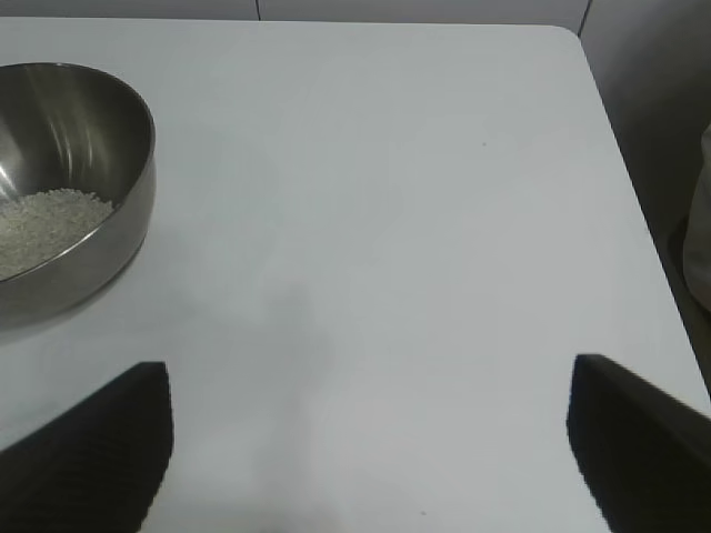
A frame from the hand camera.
From the look of it, the spot at (503, 489) is 0.321 metres from the camera.
Taking depth into account, the spot at (503, 489) and the spot at (651, 289) are 0.194 metres apart.
The spot at (651, 289) has a depth from the camera of 0.416 metres.
The depth at the spot at (471, 248) is 0.439 metres.
Relative to the spot at (550, 480), the spot at (546, 298) is further back by 0.084 metres.
